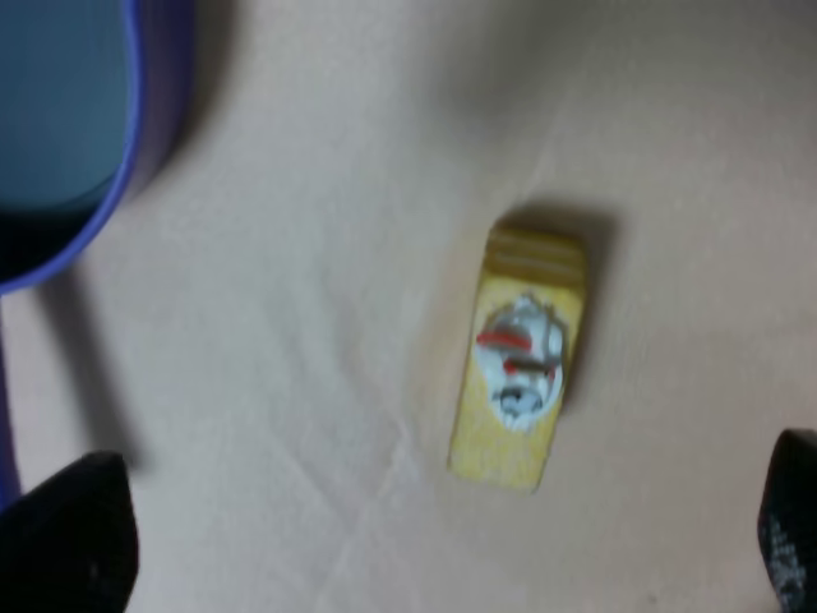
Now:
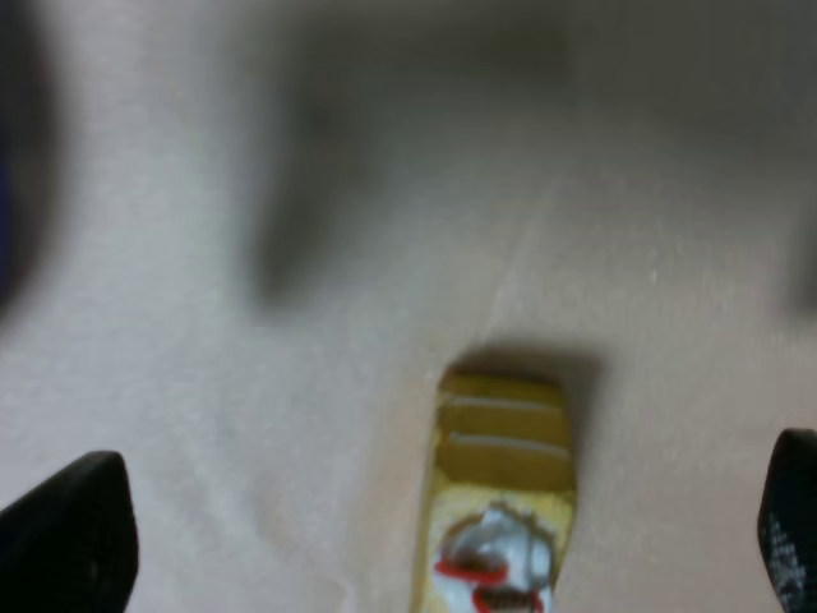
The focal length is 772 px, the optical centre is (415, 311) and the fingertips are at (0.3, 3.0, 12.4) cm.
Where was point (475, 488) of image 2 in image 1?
[510, 280]
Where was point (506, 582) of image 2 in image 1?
[529, 353]
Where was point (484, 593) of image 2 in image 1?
[513, 362]
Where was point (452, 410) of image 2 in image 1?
[498, 243]
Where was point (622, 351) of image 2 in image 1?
[632, 213]
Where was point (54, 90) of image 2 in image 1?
out of view
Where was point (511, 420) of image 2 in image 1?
[541, 252]
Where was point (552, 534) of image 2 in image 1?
[565, 325]
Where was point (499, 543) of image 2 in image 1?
[525, 321]
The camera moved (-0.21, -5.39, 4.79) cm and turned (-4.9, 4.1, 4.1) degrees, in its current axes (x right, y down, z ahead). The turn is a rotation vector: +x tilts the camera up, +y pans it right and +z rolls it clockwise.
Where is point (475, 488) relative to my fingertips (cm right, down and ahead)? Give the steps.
In image 1: (510, 280)
Lens distortion: small
With the camera's turn undone = (510, 280) rotated by (4.9, -4.1, -4.1) degrees = (450, 209)
Disparity in y = 209 − 488 = -279 px
Pixels from centre = 209 − 311 = -102 px
Depth = (focal length × move down − pixels from centre × move ahead) / disparity = (772 × (-5.39) − (-102) × 4.79) / (-279) = (-4161.08 − (-488.58)) / (-279) = -3672.5 / (-279) = 13.2 cm
Right of the camera = (x − centre x) × depth / focal length = (475 − 415) × 13.2 / 772 = 1.0 cm
Down from the camera = (y − centre y) × depth / focal length = (488 − 311) × 13.2 / 772 = 3.0 cm
From the fingertips = (right, down, depth) − fingertips = (1.0, 3.0, 13.2) − (0.3, 3.0, 12.4) = (0.7, 0.0, 0.8) cm
Would the fingertips close on that exact spot? maybe
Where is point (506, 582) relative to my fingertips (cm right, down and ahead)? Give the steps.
In image 1: (529, 353)
Lens distortion: small
With the camera's turn undone = (529, 353) rotated by (4.9, -4.1, -4.1) degrees = (473, 281)
Disparity in y = 281 − 582 = -301 px
Pixels from centre = 281 − 311 = -30 px
Depth = (focal length × move down − pixels from centre × move ahead) / disparity = (772 × (-5.39) − (-30) × 4.79) / (-301) = (-4161.08 − (-143.7)) / (-301) = -4017.38 / (-301) = 13.3 cm
Right of the camera = (x − centre x) × depth / focal length = (506 − 415) × 13.3 / 772 = 1.6 cm
Down from the camera = (y − centre y) × depth / focal length = (582 − 311) × 13.3 / 772 = 4.7 cm
From the fingertips = (right, down, depth) − fingertips = (1.6, 4.7, 13.3) − (0.3, 3.0, 12.4) = (1.3, 1.7, 0.9) cm
Would the fingertips close on that exact spot? no
